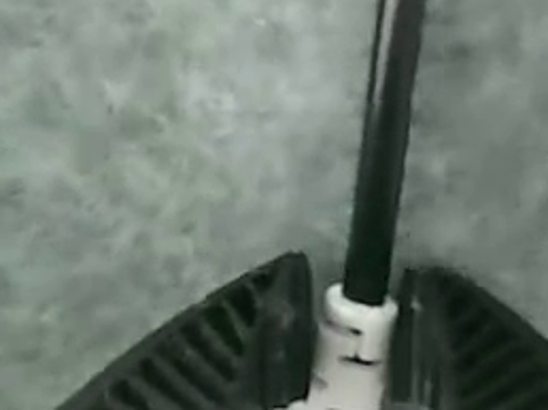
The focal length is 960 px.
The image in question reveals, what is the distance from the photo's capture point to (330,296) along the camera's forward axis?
12.2 centimetres

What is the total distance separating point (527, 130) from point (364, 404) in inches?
1.59

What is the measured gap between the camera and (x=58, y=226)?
5.18 inches

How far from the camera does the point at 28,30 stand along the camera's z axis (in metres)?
0.123

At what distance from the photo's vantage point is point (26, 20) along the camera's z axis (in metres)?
0.123

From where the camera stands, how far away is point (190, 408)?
10.1cm

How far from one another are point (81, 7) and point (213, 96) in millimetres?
19

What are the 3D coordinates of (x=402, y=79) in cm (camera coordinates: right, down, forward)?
(1.5, -1.5, 11.0)

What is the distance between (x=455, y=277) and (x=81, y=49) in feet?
0.180

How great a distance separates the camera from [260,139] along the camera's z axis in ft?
0.398

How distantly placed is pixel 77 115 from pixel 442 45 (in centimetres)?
4.7

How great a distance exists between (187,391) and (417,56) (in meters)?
0.045

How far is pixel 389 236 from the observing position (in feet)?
0.389

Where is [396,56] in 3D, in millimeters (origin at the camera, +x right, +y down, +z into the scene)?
(14, -17, 109)

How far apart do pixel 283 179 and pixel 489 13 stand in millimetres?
33

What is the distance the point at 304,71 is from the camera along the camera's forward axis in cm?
11.7

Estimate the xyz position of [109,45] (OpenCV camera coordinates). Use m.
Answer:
(-0.020, -0.020, 0.122)

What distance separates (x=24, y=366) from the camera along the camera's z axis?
0.460 feet
